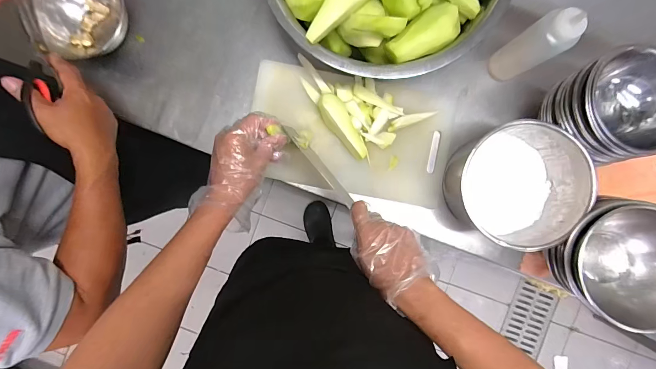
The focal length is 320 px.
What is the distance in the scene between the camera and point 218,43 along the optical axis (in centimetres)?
59.1

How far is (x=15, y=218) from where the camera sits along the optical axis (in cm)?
40.8

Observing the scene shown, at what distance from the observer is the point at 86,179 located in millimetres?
430

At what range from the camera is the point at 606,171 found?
2.061ft

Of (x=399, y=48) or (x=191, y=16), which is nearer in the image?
(x=399, y=48)

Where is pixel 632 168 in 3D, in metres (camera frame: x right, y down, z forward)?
(0.579, -0.031, 0.607)

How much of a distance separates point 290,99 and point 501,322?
1605 mm

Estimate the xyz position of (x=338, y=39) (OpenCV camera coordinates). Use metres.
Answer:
(0.018, -0.236, 0.519)

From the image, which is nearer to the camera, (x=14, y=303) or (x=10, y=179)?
(x=14, y=303)

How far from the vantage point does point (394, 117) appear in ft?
1.916

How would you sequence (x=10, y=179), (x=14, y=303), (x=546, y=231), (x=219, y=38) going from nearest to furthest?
(x=14, y=303)
(x=10, y=179)
(x=546, y=231)
(x=219, y=38)

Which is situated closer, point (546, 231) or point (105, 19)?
point (546, 231)

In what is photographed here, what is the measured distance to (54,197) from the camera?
18.42 inches

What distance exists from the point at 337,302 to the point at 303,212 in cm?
110.3

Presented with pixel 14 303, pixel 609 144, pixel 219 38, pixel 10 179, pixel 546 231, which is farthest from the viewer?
pixel 219 38

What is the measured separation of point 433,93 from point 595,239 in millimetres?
363

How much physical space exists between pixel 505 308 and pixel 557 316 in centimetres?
27.0

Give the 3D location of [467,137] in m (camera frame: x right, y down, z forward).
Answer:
(0.265, -0.090, 0.606)

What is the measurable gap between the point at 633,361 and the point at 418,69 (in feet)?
6.581

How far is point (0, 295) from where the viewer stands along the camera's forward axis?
12.49 inches

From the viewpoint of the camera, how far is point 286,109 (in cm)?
58.2

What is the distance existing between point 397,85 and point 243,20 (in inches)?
11.94

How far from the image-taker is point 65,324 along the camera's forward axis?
0.387 meters
